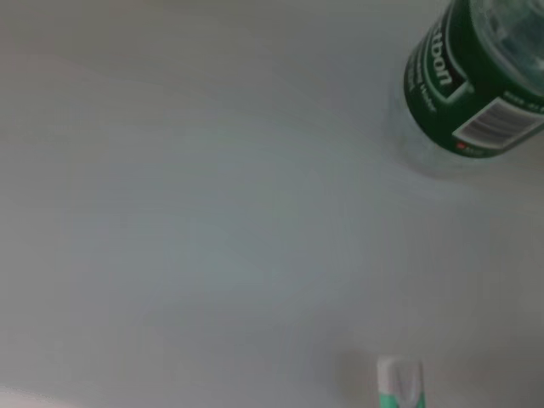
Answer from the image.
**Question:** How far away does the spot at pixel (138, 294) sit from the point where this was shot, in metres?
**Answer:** 0.206 metres.

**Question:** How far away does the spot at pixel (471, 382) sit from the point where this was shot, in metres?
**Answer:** 0.219 metres.

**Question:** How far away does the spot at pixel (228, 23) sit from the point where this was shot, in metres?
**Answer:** 0.239 metres.

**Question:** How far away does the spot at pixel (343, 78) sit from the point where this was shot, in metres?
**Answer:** 0.242 metres.

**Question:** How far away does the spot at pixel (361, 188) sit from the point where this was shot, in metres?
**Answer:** 0.231 metres.

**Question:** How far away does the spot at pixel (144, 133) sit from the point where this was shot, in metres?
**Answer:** 0.221 metres.

